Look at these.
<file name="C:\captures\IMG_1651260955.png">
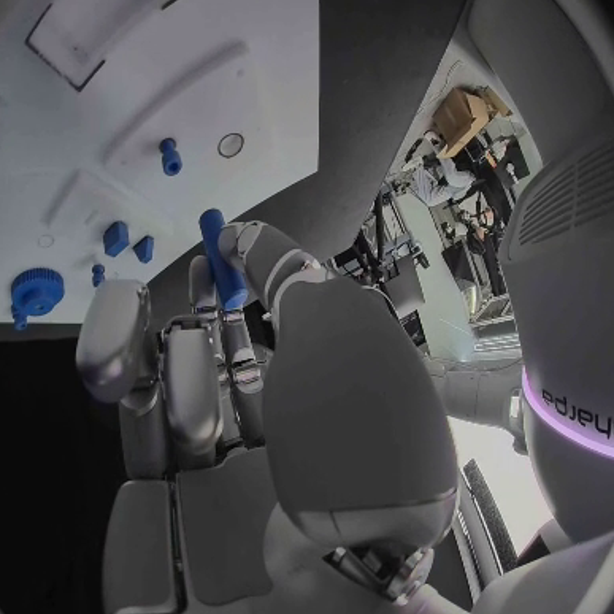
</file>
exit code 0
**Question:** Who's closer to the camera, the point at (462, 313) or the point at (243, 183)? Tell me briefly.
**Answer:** Looks like the point at (243, 183).

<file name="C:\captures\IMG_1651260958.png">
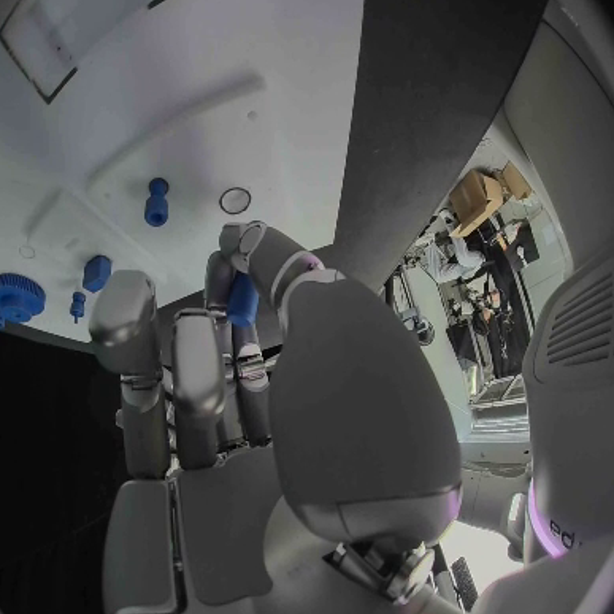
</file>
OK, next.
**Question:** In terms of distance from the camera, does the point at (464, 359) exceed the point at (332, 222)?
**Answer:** yes

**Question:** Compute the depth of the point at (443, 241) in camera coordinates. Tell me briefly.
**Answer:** Close to 214 centimeters.

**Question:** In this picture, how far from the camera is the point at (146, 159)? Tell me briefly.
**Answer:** Maybe 8 centimeters.

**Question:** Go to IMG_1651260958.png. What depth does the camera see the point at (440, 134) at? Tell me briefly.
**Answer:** Roughly 14 centimeters from the viewpoint.

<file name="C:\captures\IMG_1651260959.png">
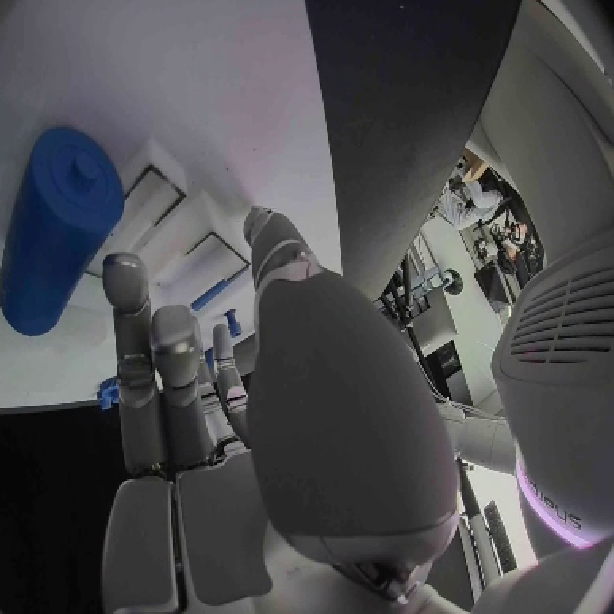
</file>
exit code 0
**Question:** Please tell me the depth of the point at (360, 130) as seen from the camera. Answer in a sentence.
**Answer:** The camera is 10 centimeters from the point at (360, 130).

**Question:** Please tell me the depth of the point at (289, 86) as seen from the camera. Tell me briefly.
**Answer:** Looks like 7 centimeters.

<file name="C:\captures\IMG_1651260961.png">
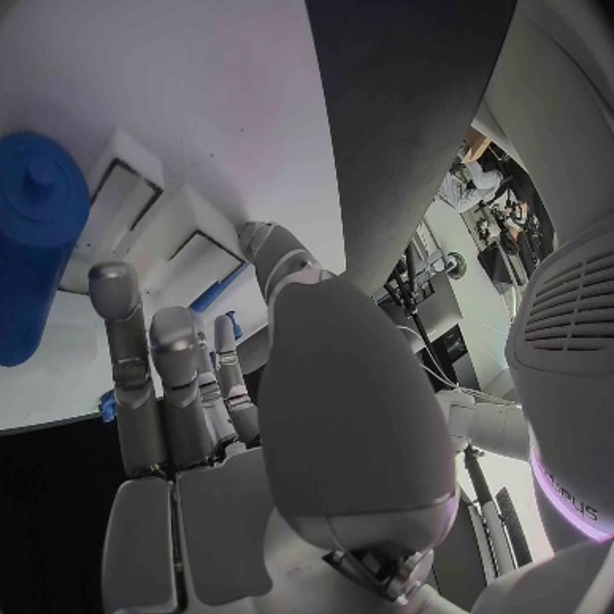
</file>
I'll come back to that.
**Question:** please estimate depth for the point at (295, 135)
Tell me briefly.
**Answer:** 8 centimeters or so.

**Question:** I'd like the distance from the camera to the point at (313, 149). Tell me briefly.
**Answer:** Looks like 10 centimeters.

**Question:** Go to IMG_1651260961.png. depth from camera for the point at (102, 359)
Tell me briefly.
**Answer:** 12 centimeters, roughly.

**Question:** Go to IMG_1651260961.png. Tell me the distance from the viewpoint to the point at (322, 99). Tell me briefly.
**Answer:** Around 8 centimeters.

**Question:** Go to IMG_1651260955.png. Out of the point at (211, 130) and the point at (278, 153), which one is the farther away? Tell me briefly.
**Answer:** The point at (278, 153), I'd say.

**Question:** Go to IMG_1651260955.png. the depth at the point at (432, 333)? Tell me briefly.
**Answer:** Close to 293 centimeters.

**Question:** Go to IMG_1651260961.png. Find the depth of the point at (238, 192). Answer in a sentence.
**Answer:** I'd say 9 centimeters.

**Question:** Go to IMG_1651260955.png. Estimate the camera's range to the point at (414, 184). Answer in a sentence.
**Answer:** It's 213 centimeters away.

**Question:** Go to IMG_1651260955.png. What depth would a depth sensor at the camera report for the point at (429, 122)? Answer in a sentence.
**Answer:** That's 157 centimeters.

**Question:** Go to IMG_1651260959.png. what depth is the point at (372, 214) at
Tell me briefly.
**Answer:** 20 centimeters or so.

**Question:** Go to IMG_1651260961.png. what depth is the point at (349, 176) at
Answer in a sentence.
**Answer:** I'd say 13 centimeters.

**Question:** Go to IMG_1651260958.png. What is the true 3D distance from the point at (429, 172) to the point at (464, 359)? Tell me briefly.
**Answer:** Best guess: 297 centimeters.

